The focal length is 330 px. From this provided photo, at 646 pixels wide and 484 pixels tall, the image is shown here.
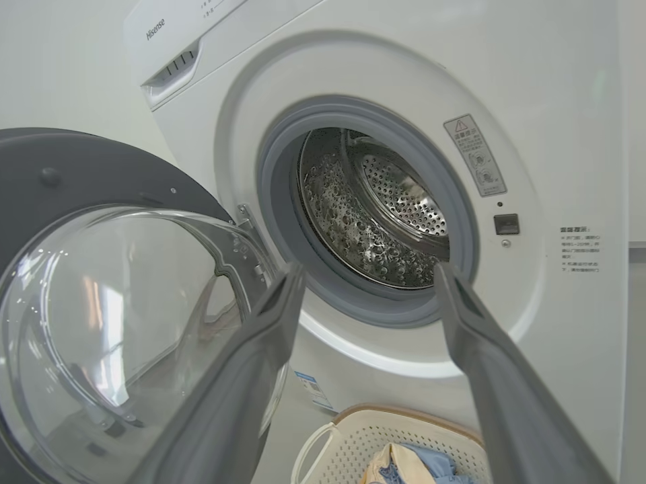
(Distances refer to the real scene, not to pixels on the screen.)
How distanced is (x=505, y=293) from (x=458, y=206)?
0.108 m

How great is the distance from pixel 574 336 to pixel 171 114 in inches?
22.05

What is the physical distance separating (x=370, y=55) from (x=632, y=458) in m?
0.660

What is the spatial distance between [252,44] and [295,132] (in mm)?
94

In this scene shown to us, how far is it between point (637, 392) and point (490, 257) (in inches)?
19.06

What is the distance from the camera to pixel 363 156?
0.705m

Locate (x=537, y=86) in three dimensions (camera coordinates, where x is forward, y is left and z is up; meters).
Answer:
(0.210, -0.147, 0.107)

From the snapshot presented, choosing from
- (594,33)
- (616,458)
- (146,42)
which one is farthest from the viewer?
(146,42)

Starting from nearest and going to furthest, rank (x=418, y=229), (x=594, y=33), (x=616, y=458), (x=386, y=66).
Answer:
(x=594, y=33)
(x=386, y=66)
(x=616, y=458)
(x=418, y=229)

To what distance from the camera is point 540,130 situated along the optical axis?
0.732ft

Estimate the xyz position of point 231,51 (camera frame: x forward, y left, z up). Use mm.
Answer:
(362, 98, 206)

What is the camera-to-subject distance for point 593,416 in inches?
12.73

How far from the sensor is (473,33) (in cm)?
21.3

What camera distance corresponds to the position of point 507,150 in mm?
254

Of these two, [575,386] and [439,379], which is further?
[439,379]

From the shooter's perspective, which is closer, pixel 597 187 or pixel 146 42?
pixel 597 187

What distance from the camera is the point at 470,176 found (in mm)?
287

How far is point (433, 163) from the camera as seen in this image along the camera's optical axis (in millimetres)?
299

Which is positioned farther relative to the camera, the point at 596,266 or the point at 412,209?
the point at 412,209

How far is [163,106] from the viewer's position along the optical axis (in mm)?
490

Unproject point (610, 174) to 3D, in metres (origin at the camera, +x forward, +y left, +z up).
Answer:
(0.212, -0.203, 0.048)

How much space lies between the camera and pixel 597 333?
275 millimetres

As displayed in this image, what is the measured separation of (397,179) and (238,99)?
391mm
